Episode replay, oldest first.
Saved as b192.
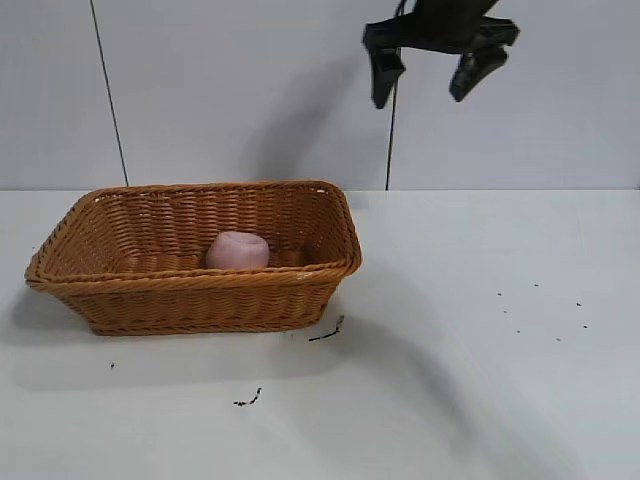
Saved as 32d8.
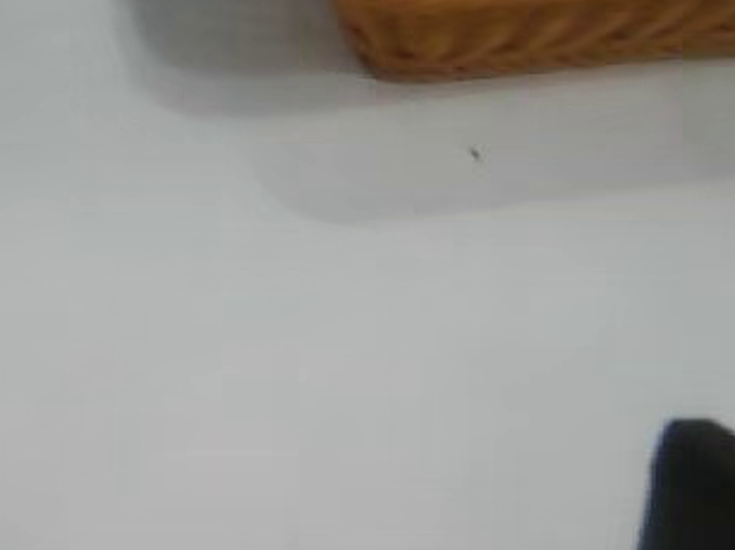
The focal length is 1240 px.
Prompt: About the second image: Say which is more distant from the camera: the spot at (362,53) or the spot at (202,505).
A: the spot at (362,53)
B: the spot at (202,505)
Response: A: the spot at (362,53)

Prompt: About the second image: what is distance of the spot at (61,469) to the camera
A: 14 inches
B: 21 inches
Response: A: 14 inches

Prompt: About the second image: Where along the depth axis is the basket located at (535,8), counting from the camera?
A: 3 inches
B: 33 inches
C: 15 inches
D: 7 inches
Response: C: 15 inches

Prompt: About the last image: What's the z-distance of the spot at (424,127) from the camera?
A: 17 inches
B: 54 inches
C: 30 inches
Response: A: 17 inches

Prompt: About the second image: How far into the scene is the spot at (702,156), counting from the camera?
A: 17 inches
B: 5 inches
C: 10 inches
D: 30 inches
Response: A: 17 inches

